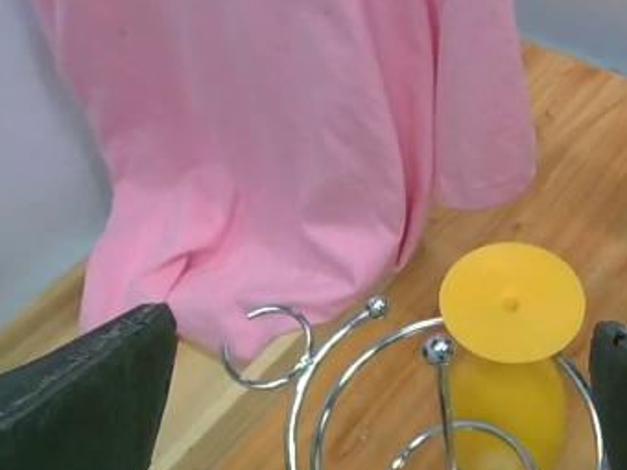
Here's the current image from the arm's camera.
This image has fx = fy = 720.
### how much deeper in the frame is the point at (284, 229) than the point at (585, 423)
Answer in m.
0.090 meters.

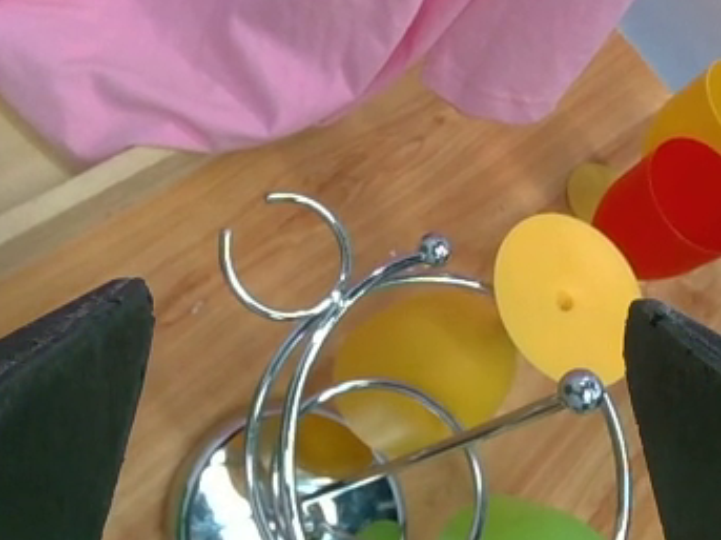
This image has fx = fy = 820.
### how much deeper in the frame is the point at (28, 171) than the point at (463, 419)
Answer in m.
0.109 meters.

